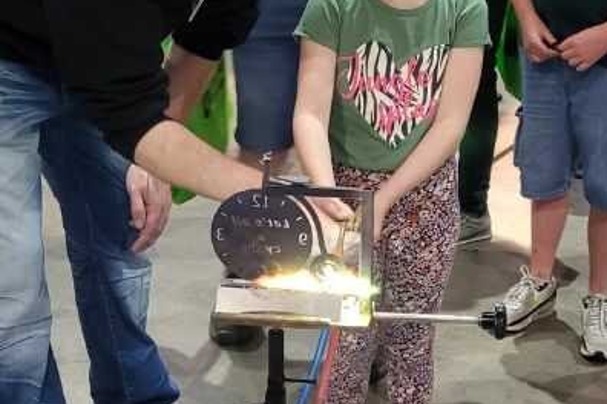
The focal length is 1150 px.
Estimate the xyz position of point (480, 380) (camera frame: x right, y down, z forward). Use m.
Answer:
(0.41, 0.41, 2.66)

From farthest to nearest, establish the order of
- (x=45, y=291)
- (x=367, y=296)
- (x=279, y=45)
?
(x=279, y=45), (x=45, y=291), (x=367, y=296)

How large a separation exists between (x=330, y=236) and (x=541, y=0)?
1.68m

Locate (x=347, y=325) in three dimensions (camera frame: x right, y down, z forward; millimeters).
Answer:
(45, 124, 1169)

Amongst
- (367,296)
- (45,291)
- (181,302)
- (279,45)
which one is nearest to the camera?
(367,296)

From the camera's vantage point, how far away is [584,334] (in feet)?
9.09

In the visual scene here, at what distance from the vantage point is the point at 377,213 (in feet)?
6.21

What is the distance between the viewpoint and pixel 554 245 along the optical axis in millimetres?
2900

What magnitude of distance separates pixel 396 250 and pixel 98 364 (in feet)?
2.02

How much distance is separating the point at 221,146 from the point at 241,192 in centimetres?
114

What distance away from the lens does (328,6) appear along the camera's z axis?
197 centimetres

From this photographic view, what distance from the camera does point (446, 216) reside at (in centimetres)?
204

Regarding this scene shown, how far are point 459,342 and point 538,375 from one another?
0.23 metres

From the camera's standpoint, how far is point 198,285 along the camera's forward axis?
125 inches

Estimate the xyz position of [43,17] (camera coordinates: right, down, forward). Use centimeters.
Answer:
(-37, -27, 168)

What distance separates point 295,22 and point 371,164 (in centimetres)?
51

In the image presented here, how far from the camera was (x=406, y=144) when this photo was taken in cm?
201

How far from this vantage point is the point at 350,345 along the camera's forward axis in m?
2.04

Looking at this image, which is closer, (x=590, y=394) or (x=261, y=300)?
(x=261, y=300)

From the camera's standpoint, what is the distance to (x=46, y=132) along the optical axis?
6.57 ft

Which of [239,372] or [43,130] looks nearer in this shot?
[43,130]

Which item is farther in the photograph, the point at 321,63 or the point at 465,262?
the point at 465,262

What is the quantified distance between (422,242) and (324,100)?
1.00 ft
